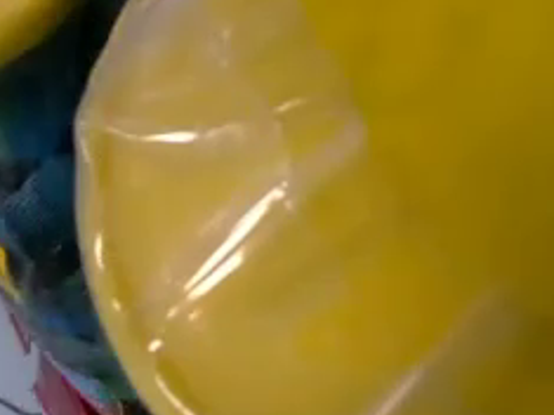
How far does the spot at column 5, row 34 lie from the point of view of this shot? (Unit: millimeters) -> Approximately 154 millimeters.
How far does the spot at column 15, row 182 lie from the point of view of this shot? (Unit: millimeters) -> Approximately 180 millimeters.
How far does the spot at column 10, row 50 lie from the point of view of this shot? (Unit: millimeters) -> Approximately 155 millimeters.
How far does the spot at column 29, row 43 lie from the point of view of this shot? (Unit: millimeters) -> Approximately 156 millimeters.
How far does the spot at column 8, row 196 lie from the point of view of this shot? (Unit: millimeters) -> Approximately 183 millimeters.
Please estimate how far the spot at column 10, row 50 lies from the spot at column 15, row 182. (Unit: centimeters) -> Around 3.5 centimeters.
